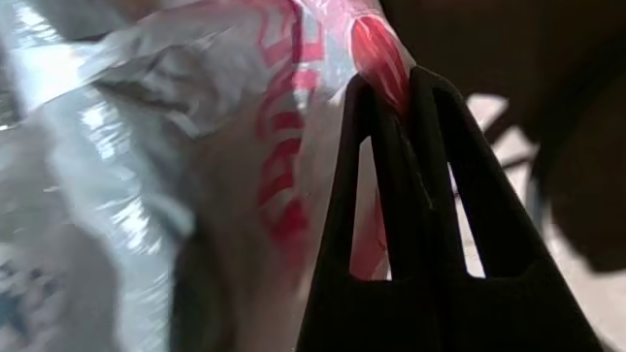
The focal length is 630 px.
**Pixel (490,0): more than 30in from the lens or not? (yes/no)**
no

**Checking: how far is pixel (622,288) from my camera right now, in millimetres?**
Approximately 351mm.

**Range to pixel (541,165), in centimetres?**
About 33.9cm from the camera.

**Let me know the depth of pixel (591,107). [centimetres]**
That's 31.9cm.

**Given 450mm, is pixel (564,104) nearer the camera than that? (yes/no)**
yes

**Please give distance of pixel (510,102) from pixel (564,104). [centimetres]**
About 2.8cm apart.

